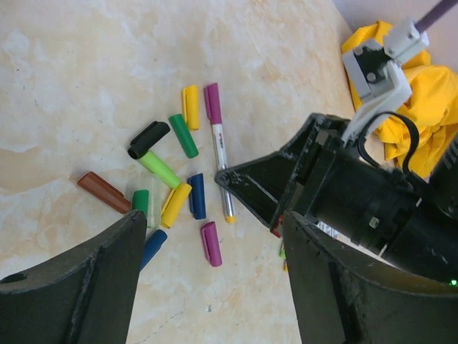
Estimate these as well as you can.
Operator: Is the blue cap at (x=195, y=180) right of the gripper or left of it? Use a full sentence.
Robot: Relative to the end effector, the blue cap at (x=195, y=180) falls on the left.
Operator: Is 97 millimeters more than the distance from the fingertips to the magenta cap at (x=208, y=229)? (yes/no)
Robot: No.
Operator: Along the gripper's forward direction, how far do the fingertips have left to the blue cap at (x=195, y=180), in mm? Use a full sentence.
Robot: In the pointing direction, the distance still to close between the jaws and the blue cap at (x=195, y=180) is 102 millimeters.
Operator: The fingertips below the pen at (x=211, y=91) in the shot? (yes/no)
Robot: Yes.
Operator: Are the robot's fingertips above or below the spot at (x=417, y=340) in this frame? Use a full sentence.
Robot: The robot's fingertips appear above the spot at (x=417, y=340) in the frame.
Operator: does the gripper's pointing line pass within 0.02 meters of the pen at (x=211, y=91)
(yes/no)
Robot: No.
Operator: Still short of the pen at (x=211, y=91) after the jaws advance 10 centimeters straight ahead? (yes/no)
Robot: Yes.
